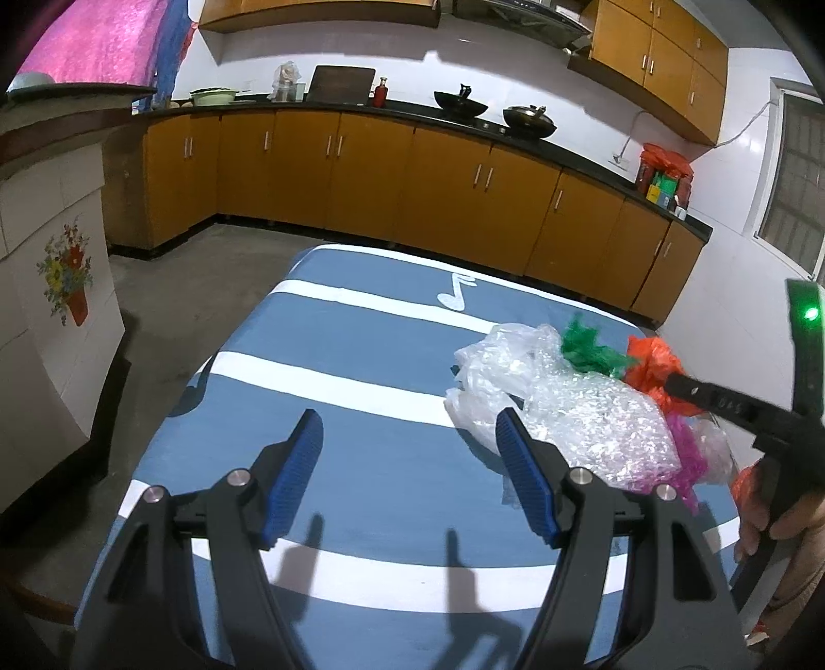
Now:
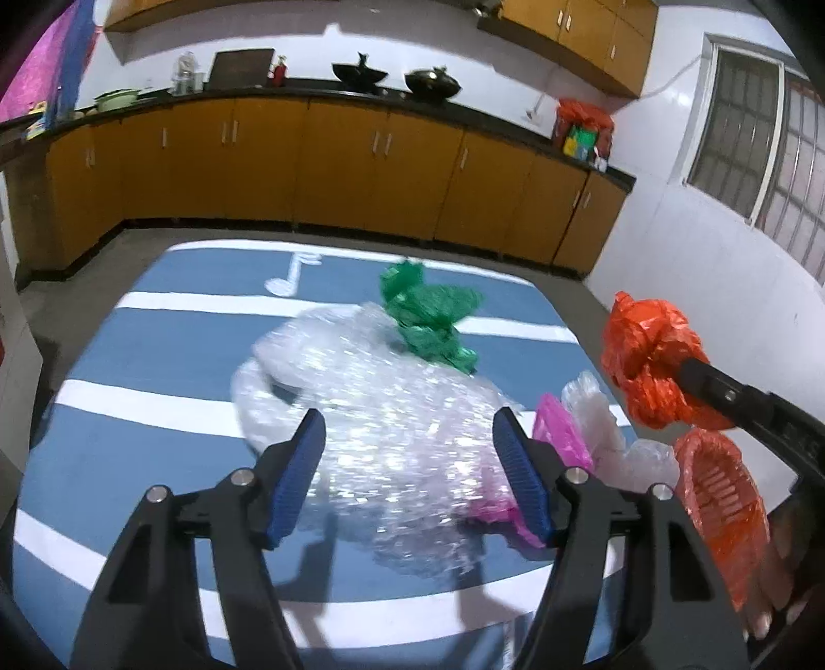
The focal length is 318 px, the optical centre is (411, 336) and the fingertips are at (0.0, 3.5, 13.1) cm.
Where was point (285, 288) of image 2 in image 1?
[456, 304]
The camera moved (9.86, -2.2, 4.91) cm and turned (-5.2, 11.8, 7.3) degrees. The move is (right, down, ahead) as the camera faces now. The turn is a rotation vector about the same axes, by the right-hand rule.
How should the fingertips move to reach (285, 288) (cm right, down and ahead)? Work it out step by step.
Match in image 1: (456, 304)
Lens distortion: too large to triangulate
Depth by eye ≈ 31.4 cm
Right of the camera ≈ -13.3 cm
Down from the camera ≈ -5.1 cm
Offset = (right, down, depth) - fingertips = (-13.3, -5.1, 31.4) - (0.0, 3.5, 13.1) = (-13.3, -8.6, 18.3) cm
Is that point where the fingertips would close? no
